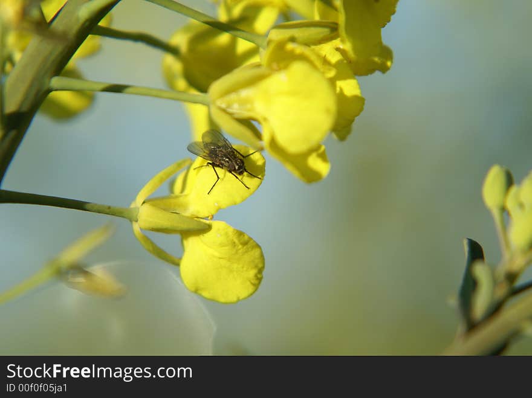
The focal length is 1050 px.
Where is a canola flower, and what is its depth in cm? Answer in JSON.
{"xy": [201, 238], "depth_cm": 10.6}
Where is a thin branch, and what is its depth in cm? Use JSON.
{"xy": [123, 89], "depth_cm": 10.1}
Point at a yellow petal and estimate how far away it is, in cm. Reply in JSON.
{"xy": [279, 101], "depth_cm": 9.6}
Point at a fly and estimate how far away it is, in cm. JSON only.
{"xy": [220, 155], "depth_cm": 11.3}
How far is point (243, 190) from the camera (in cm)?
10.7
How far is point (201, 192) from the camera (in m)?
0.108
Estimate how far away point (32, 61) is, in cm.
9.9
